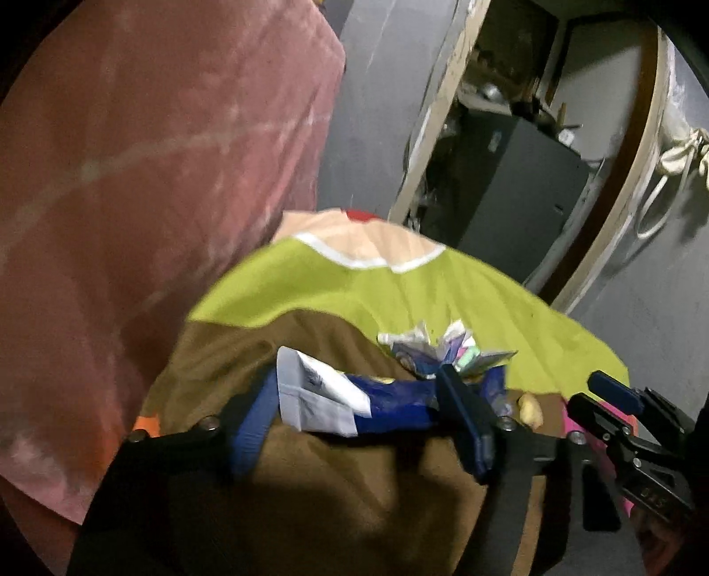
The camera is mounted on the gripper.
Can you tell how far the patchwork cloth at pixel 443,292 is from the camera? About 24.2 centimeters.
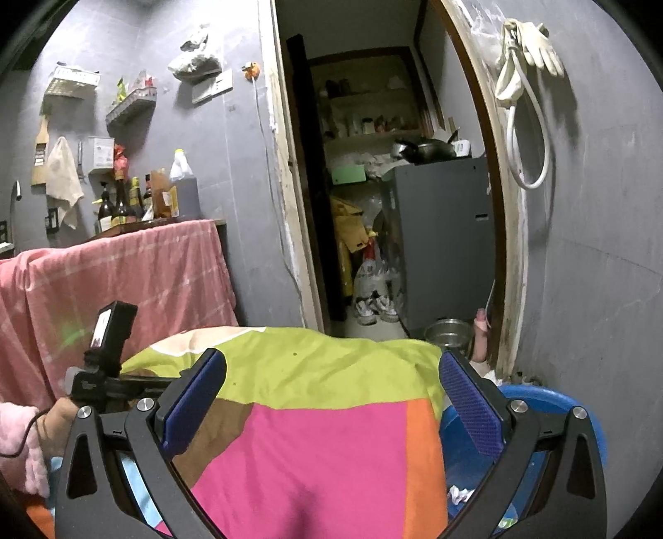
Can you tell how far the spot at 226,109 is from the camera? About 66.8 centimeters.
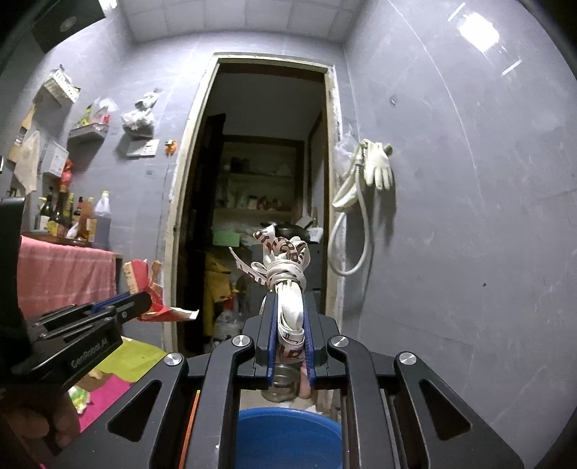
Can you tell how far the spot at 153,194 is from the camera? About 82.4 centimeters.
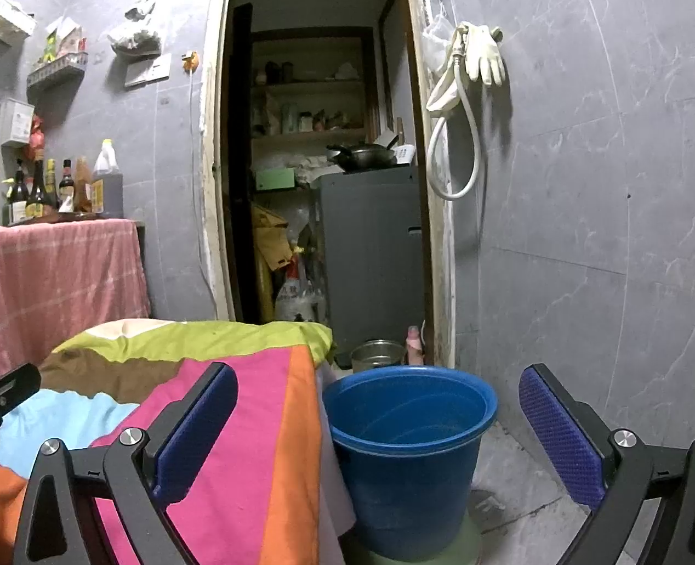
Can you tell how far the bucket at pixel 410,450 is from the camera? About 34.5 centimeters.
